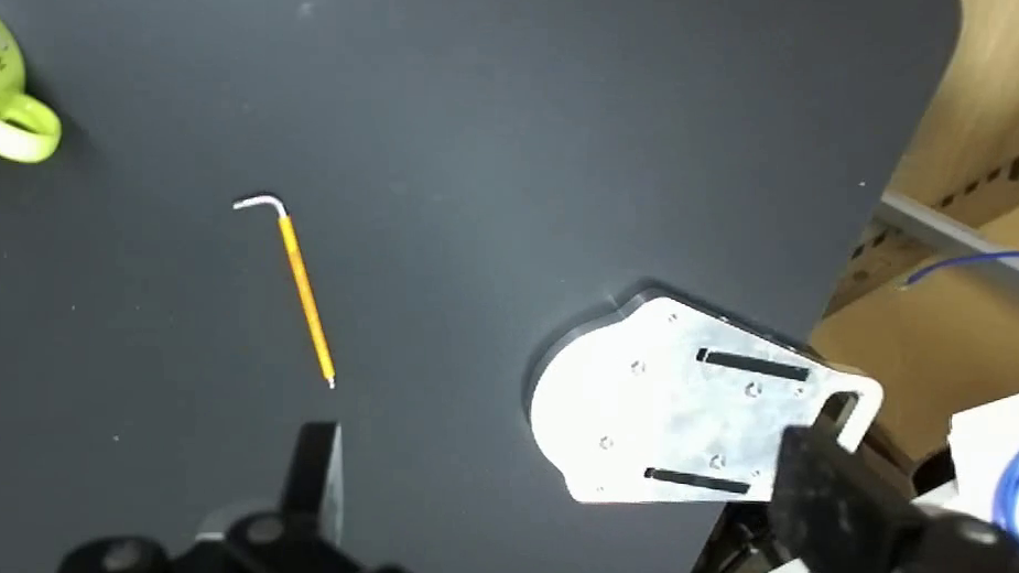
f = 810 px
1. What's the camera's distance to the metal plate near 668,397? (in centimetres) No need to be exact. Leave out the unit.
64
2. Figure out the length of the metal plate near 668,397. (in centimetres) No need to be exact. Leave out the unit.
29
